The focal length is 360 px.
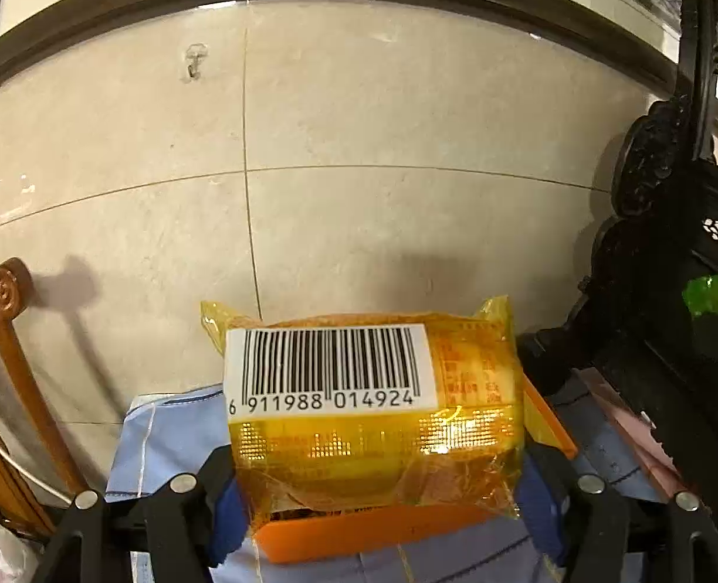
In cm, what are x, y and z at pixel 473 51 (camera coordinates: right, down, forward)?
(12.7, -29.1, 34.8)

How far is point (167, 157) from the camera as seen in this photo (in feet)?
1.172

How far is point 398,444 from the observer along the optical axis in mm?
83

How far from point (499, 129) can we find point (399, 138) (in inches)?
5.16

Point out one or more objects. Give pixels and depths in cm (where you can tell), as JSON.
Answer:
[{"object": "tiled wall", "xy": [392, 170], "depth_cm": 41.3}, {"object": "brown wooden chair", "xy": [24, 377]}]

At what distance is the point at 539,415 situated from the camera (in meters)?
0.354

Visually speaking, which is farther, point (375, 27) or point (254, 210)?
point (254, 210)

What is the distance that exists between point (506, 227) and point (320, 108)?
0.955ft

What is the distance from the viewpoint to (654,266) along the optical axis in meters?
0.410

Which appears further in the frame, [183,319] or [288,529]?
[183,319]

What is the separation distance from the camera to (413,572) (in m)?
0.293

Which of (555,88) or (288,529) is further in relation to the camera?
(555,88)

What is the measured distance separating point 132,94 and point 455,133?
0.386 metres

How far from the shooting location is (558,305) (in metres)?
0.557

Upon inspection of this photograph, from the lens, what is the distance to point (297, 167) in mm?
394

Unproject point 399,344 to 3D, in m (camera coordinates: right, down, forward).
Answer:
(0.010, 0.014, 0.093)

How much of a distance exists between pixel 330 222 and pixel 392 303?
14.7 centimetres

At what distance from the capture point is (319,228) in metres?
0.435
